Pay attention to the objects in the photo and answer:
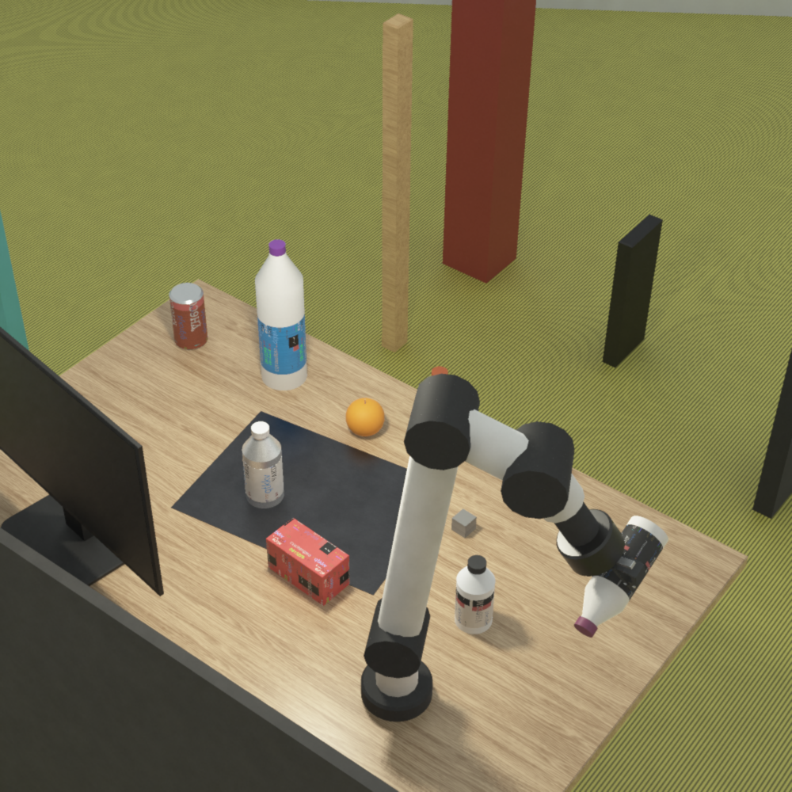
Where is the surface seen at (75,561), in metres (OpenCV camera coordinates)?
(-0.538, 0.277, 2.467)

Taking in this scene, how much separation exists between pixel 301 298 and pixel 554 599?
0.727m

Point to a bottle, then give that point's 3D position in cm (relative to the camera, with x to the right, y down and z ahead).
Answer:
[610,586], at (29.0, 25.7, 198.6)

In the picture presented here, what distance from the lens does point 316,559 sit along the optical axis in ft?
7.842

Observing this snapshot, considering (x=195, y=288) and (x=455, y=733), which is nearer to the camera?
(x=455, y=733)

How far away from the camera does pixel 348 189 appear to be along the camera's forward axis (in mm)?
4797

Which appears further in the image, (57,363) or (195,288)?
(57,363)

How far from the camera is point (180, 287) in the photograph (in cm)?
284.9

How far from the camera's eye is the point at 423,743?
2.213 metres

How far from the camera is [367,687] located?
7.372 ft

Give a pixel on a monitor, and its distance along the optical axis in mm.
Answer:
[74, 475], 2356 mm

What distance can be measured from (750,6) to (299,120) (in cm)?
189.3

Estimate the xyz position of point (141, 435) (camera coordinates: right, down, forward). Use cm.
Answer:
(-47.0, 7.4, 271.2)

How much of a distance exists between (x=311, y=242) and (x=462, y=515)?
2.193m

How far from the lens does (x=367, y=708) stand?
225.0 cm

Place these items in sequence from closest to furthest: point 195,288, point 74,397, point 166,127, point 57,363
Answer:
1. point 74,397
2. point 195,288
3. point 57,363
4. point 166,127

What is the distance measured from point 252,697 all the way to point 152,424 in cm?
89.8

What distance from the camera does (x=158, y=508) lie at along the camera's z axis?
101.31 inches

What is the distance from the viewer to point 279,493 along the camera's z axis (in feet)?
8.437
